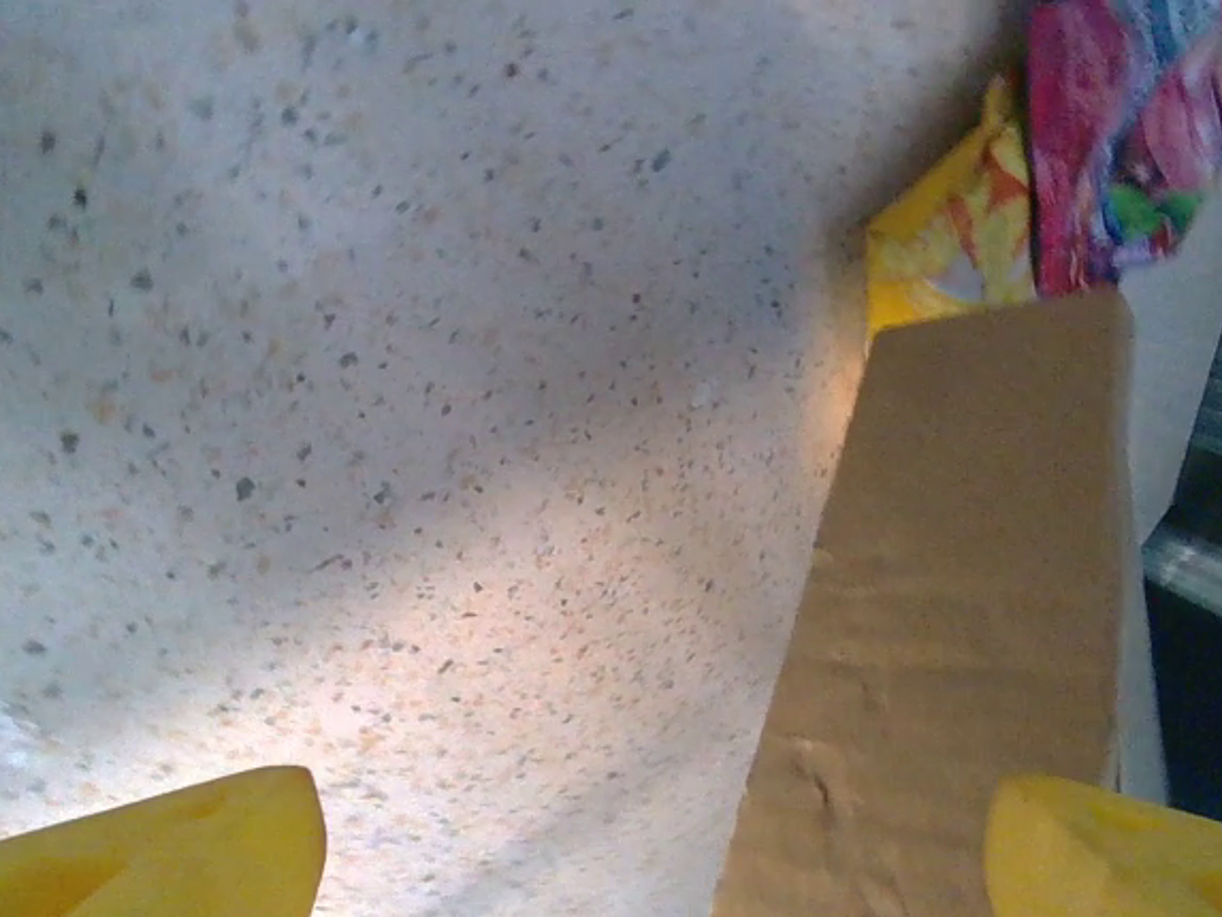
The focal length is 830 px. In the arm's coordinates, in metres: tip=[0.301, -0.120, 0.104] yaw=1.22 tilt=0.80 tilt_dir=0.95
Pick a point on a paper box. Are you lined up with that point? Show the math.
Paper box: pixel (969, 617)
Going straight down, the gripper lands at: (281, 473)
Gap right in the image ≈ 0.069 m
Gap up in the image ≈ -0.015 m
Image right, in the arm's axes = (cos(yaw), sin(yaw)) = (cos(1.22), sin(1.22)) = (0.344, 0.939)
Image up, in the arm's axes = (-sin(yaw), cos(yaw)) = (-0.939, 0.344)
Move = gap right * image right + gap up * image up = 0.069 * (0.344, 0.939) + (-0.015) * (-0.939, 0.344) = (0.038, 0.060) m
New position = tip + move = (0.301, -0.120) + (0.038, 0.060) = (0.339, -0.060) m
Length of the move = sqrt(0.038^2 + 0.060^2) = 0.071 m
Lined up (within 0.02 m)? 0.071 >= 0.02, so no
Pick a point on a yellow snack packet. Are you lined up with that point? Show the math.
Yellow snack packet: pixel (950, 254)
Going straight down, the gripper lands at: (281, 473)
Gap right in the image ≈ 0.181 m
Gap up in the image ≈ -0.002 m
Image right, in the arm's axes = (cos(yaw), sin(yaw)) = (cos(1.22), sin(1.22)) = (0.344, 0.939)
Image up, in the arm's axes = (-sin(yaw), cos(yaw)) = (-0.939, 0.344)
Move = gap right * image right + gap up * image up = 0.181 * (0.344, 0.939) + (-0.002) * (-0.939, 0.344) = (0.064, 0.169) m
New position = tip + move = (0.301, -0.120) + (0.064, 0.169) = (0.365, 0.049) m
Length of the move = sqrt(0.064^2 + 0.169^2) = 0.181 m
Lined up (within 0.02 m)? 0.181 >= 0.02, so no
